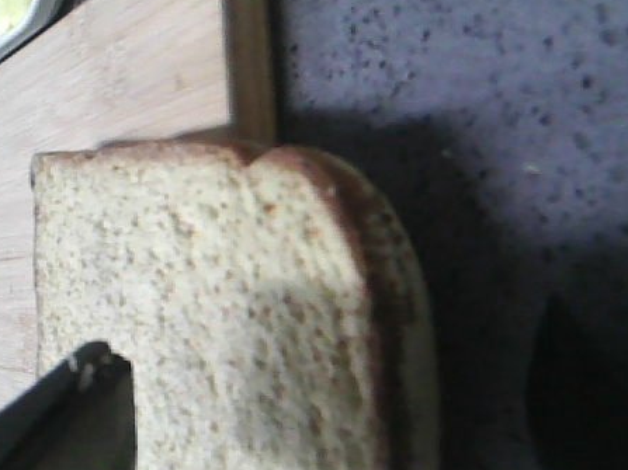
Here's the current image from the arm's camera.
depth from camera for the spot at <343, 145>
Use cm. 16.8
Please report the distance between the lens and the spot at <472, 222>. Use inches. 5.6
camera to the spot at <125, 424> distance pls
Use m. 0.114
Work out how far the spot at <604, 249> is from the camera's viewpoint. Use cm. 12.2
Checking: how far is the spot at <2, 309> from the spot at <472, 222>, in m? 0.225
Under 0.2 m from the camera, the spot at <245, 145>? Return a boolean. True
